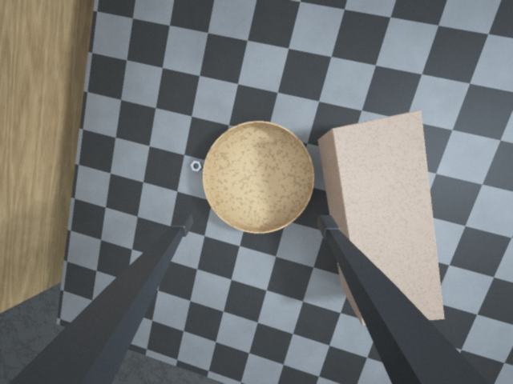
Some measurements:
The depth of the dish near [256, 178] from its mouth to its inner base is 20 mm.
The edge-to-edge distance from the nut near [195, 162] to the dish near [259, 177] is 9 mm.
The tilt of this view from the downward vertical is 9°.
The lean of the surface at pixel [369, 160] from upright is 90°.
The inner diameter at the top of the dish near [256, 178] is 134 mm.
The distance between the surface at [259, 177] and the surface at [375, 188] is 132 mm.
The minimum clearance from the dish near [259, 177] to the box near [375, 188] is 14 mm.
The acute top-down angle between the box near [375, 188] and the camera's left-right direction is 79°.
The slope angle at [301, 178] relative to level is 0°.
